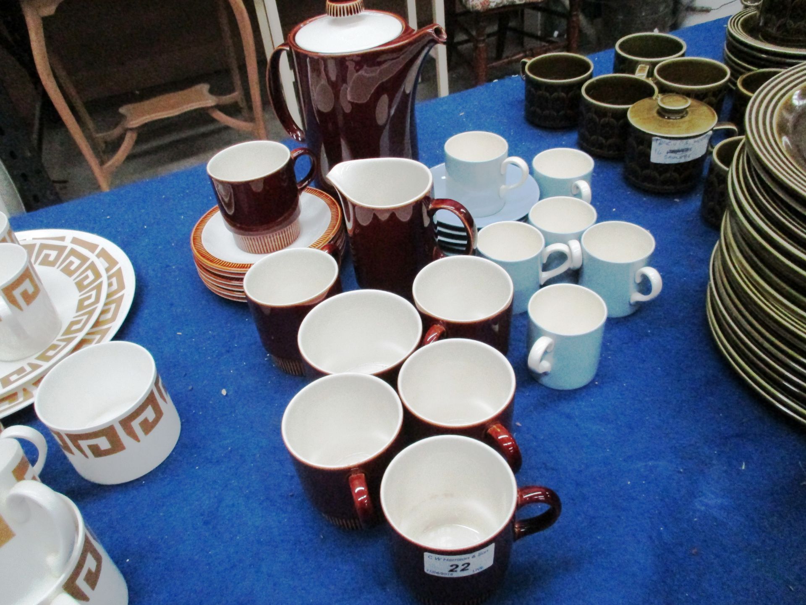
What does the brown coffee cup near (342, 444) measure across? 7.4 centimetres
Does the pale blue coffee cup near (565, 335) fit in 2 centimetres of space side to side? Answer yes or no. No
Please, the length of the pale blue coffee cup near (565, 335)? 7.5 centimetres
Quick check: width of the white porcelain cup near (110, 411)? 8.4 centimetres
